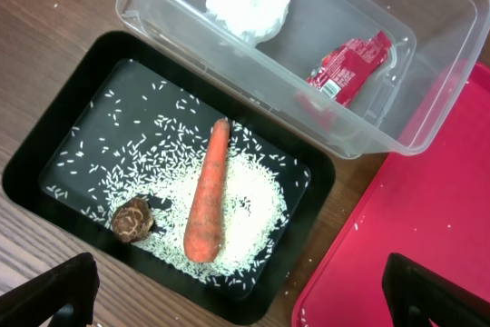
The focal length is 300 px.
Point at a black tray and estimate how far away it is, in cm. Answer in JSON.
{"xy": [34, 172], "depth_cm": 28.1}
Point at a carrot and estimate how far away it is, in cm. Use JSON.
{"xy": [202, 236], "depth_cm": 27.5}
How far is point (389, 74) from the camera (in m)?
0.359
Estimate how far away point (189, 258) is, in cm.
27.9
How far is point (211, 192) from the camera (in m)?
0.289
